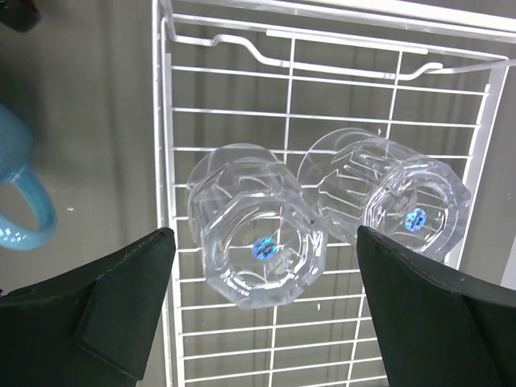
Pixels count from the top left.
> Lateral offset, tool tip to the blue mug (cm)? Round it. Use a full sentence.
The horizontal offset in the image from the tool tip to the blue mug is 16 cm to the left.
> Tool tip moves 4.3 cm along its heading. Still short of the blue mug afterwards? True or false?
True.
